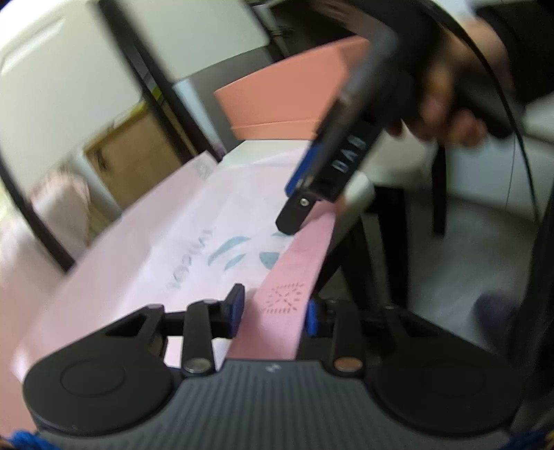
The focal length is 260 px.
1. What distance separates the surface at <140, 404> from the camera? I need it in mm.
40
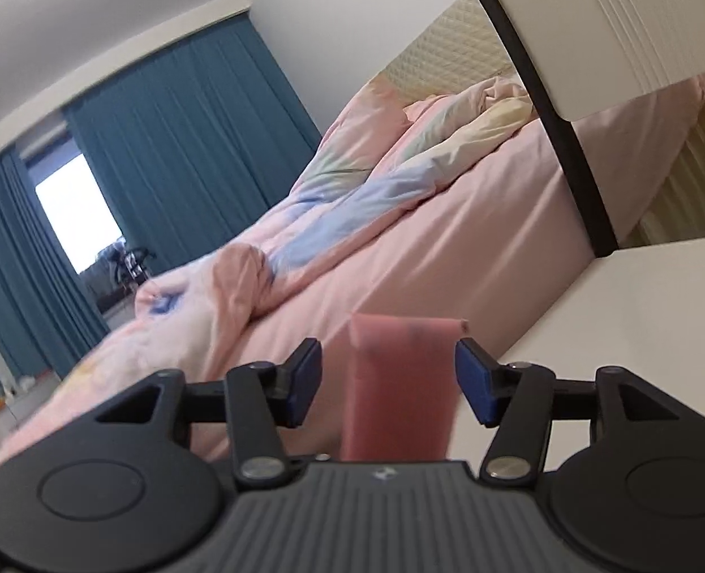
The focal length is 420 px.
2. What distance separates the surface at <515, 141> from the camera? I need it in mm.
585
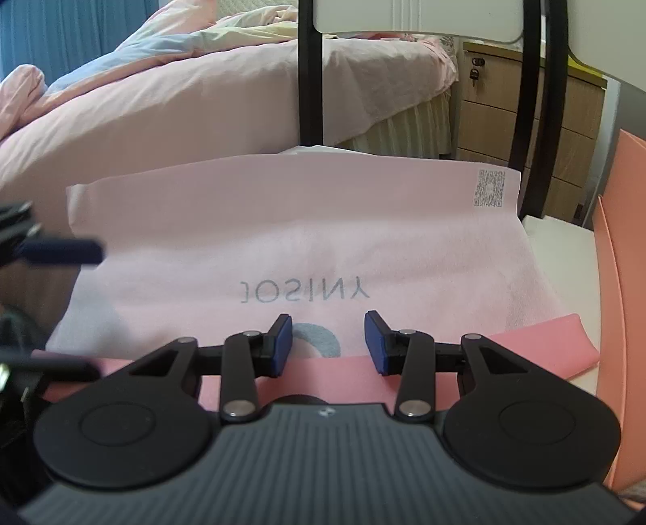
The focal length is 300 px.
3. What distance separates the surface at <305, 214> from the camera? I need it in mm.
205
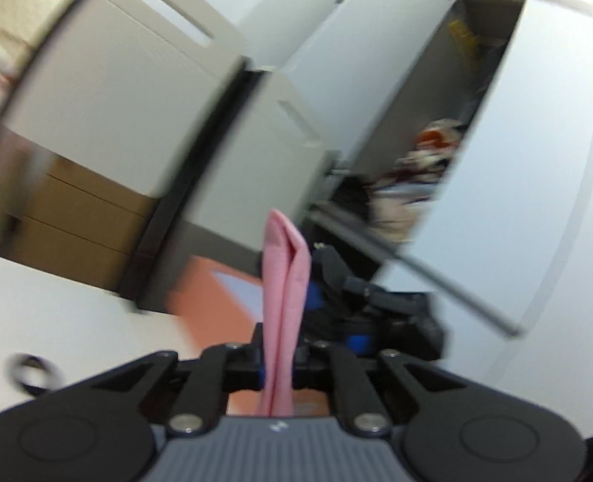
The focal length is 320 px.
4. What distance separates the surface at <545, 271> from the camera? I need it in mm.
496
